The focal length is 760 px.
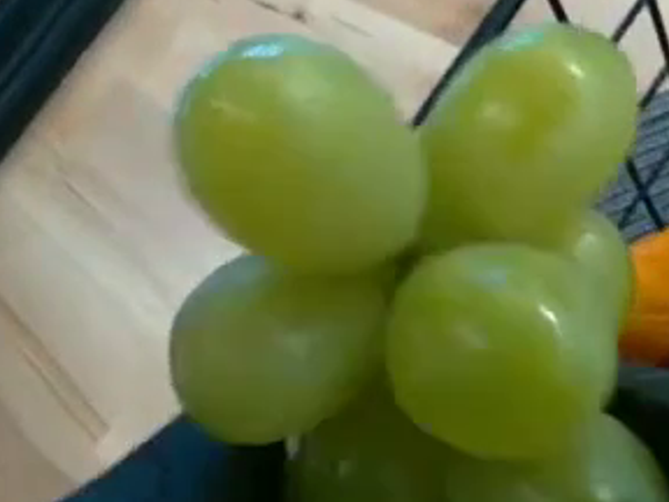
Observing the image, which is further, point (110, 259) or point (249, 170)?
point (110, 259)

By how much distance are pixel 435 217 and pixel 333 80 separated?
0.062 ft

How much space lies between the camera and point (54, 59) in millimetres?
412

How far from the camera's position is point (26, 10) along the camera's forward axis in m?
0.43

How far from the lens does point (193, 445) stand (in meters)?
0.07

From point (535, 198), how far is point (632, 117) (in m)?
0.01

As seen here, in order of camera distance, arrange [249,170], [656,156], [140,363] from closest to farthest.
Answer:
[249,170]
[656,156]
[140,363]

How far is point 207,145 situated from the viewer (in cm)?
6.2

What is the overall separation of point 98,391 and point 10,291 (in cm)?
8.6

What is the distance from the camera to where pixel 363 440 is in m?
0.08

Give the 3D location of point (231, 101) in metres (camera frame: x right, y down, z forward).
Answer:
(-0.008, -0.012, 0.061)

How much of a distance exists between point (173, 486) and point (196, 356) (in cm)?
1.2

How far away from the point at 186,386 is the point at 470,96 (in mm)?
39

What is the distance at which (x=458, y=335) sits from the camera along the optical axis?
6.4 cm

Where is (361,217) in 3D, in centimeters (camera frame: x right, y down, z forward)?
(0.2, -0.3, 6.4)

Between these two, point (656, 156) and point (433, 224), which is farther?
point (656, 156)

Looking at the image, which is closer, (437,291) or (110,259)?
(437,291)

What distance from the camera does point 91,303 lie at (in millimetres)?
347

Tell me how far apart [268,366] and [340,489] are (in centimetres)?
1.9

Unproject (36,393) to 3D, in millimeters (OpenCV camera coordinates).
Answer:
(-136, 65, 342)

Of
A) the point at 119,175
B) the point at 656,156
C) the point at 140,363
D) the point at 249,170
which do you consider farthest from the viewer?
the point at 119,175

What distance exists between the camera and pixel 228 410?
6.9 cm

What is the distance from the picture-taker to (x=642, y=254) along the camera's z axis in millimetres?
193
